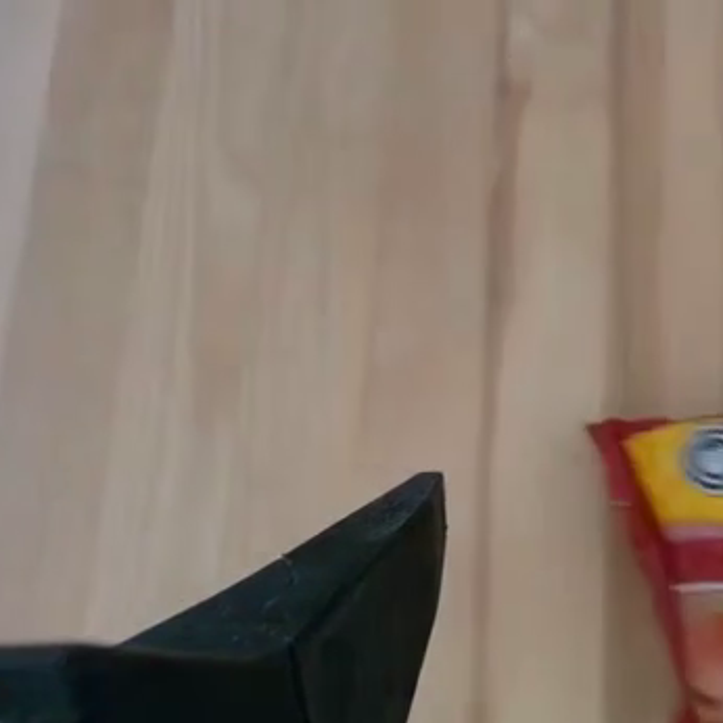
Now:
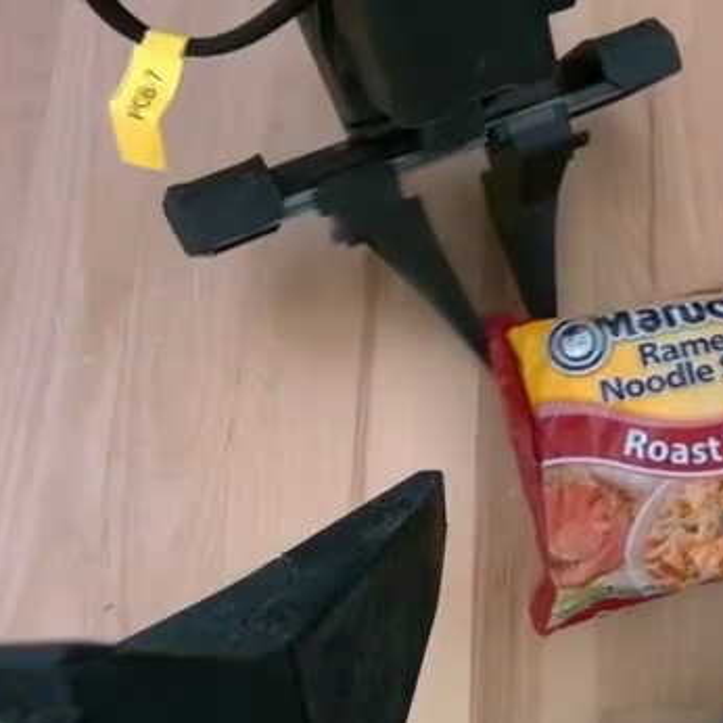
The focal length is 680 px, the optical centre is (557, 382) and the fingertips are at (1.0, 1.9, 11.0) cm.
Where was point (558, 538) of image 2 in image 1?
[703, 671]
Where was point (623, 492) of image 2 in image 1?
out of view
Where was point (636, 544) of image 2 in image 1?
out of view
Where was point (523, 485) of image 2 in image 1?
[655, 609]
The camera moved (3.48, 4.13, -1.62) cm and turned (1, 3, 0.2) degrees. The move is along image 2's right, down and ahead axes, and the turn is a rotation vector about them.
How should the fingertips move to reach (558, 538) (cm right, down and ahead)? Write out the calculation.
In image 1: (703, 671)
Lens distortion: small
Without the rotation = (703, 671) rotated by (-1, -3, -0.2) degrees = (668, 682)
Disparity in y = 682 - 538 = 144 px
Pixels from centre = 682 - 382 = 300 px
Depth = (focal length * move down - pixels from centre * move ahead) / disparity = (680 * 4.13 - 300 * (-1.62)) / 144 = (2808.4 - (-486)) / 144 = 3294.4 / 144 = 22.9 cm
Right of the camera = (x - centre x) * depth / focal length = (558 - 557) * 22.9 / 680 = 0.0 cm
Down from the camera = (y - centre y) * depth / focal length = (538 - 382) * 22.9 / 680 = 5.3 cm
From the fingertips = (right, down, depth) - fingertips = (0.0, 5.3, 22.9) - (1.0, 1.9, 11.0) = (-1.0, 3.4, 11.9) cm
Between the fingers? no
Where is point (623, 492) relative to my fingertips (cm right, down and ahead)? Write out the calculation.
In image 1: out of view, so can't triangulate
Depth by eye ~ 22.7 cm
Right of the camera = (x - centre x) * depth / focal length = (623 - 557) * 22.7 / 680 = 2.2 cm
Down from the camera = (y - centre y) * depth / focal length = (492 - 382) * 22.7 / 680 = 3.7 cm
From the fingertips = (right, down, depth) - fingertips = (2.2, 3.7, 22.7) - (1.0, 1.9, 11.0) = (1.2, 1.8, 11.7) cm
Between the fingers? no
